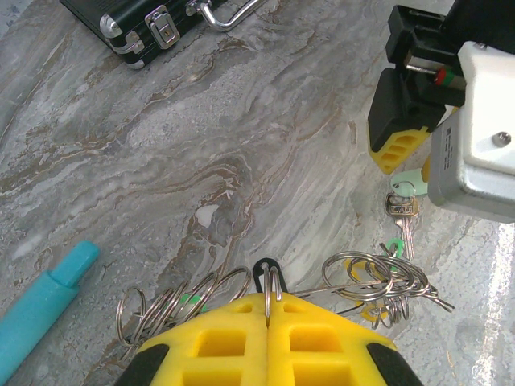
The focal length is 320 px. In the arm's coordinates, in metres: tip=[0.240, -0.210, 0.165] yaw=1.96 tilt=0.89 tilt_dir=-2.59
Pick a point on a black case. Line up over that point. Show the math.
Black case: pixel (153, 20)
Where the gripper would land: (309, 326)
Offset right in the image: about -0.134 m
Offset up in the image: about 0.286 m
Image right, in the arm's axes = (cos(yaw), sin(yaw)) = (cos(1.96), sin(1.96)) = (-0.379, 0.925)
Image up, in the arm's axes = (-sin(yaw), cos(yaw)) = (-0.925, -0.379)
Move = offset right * image right + offset up * image up = -0.134 * (-0.379, 0.925) + 0.286 * (-0.925, -0.379) = (-0.214, -0.232) m
Target = tip + move = (0.240, -0.210) + (-0.214, -0.232) = (0.026, -0.442) m
Length of the move = sqrt((-0.214)^2 + (-0.232)^2) = 0.316 m
Lined up already (within 0.02 m)? 0.316 >= 0.02, so no
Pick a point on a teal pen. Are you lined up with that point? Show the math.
Teal pen: pixel (40, 301)
Where the gripper would land: (309, 326)
Offset right in the image: about -0.203 m
Offset up in the image: about 0.017 m
Image right, in the arm's axes = (cos(yaw), sin(yaw)) = (cos(1.96), sin(1.96)) = (-0.379, 0.925)
Image up, in the arm's axes = (-sin(yaw), cos(yaw)) = (-0.925, -0.379)
Move = offset right * image right + offset up * image up = -0.203 * (-0.379, 0.925) + 0.017 * (-0.925, -0.379) = (0.061, -0.194) m
Target = tip + move = (0.240, -0.210) + (0.061, -0.194) = (0.301, -0.404) m
Length of the move = sqrt(0.061^2 + (-0.194)^2) = 0.203 m
Lined up (within 0.02 m)? 0.203 >= 0.02, so no
